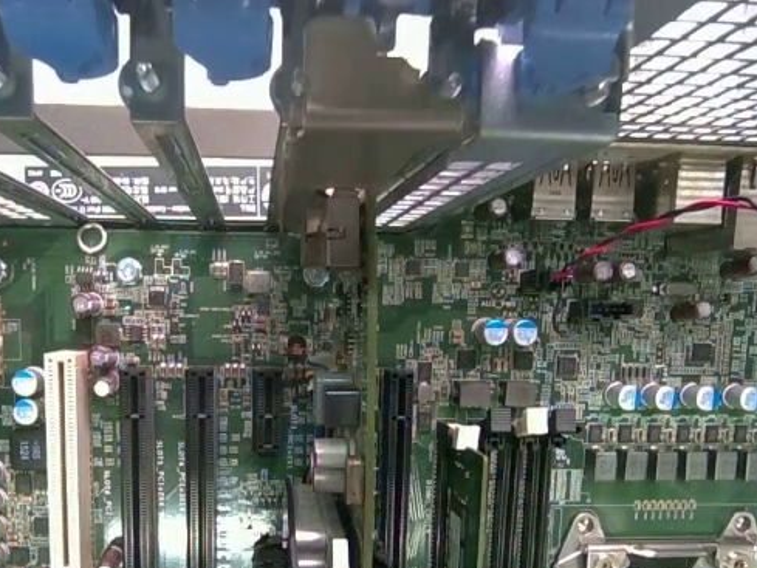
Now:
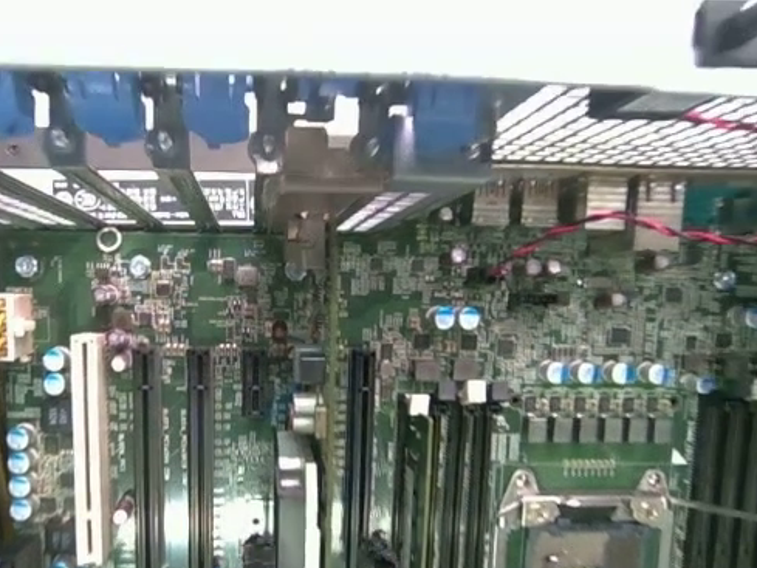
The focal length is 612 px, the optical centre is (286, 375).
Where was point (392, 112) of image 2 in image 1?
[479, 37]
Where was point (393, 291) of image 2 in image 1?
[433, 300]
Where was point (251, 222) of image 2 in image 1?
[263, 217]
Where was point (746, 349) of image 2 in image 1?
out of view
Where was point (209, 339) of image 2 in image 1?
[213, 358]
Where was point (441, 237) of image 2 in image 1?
[490, 236]
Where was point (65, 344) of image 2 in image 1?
[39, 363]
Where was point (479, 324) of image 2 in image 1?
[535, 339]
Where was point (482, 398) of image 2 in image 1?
[543, 429]
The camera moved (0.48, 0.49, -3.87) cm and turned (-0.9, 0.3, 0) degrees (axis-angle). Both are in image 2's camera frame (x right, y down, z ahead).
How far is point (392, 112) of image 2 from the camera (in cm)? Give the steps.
In image 1: (479, 37)
Lens distortion: small
Without the rotation = (479, 37) rotated by (0.9, -0.3, 0) degrees = (477, 25)
Parallax in y = 25 - 112 = -87 px
Pixels from centre = 25 - 375 = -350 px
Depth = (focal length * move down - pixels from centre * move ahead) / parallax = (612 * 0.49 - (-350) * (-3.87)) / (-87) = (299.88 - 1354.5) / (-87) = -1054.62 / (-87) = 12.1 cm
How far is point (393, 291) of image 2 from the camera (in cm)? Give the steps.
In image 1: (433, 300)
Lens distortion: small
Without the rotation = (433, 300) rotated by (0.9, -0.3, 0) degrees = (430, 290)
Parallax in x = 430 - 393 = 37 px
Pixels from centre = 430 - 286 = 144 px
Depth = (focal length * move right - pixels from centre * move ahead) / parallax = (612 * 0.48 - 144 * (-3.87)) / 37 = (293.76 - (-557.28)) / 37 = 851.04 / 37 = 23.0 cm
